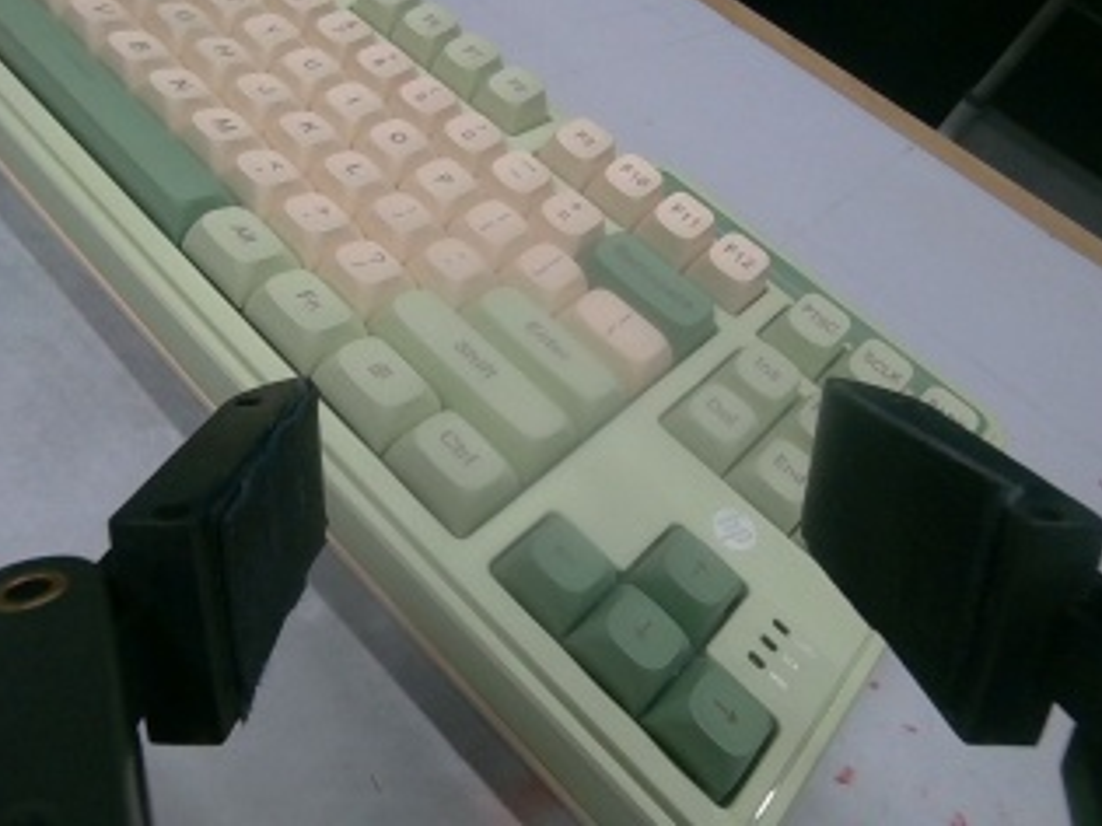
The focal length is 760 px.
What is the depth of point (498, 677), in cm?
13.5
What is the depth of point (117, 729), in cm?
5.2
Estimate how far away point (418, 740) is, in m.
0.141
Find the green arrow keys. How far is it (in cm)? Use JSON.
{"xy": [641, 624], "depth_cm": 13.6}
